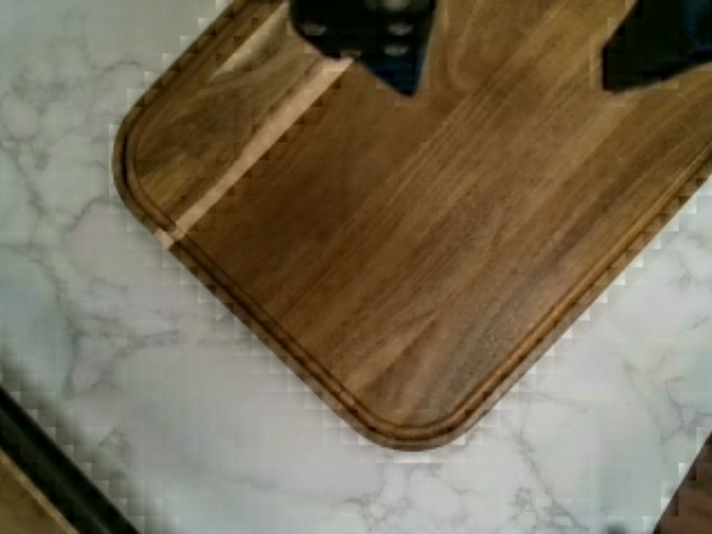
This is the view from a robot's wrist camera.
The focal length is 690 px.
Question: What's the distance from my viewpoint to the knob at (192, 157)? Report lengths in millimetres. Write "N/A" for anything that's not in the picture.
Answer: N/A

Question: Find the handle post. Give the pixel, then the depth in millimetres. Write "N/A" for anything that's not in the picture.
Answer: N/A

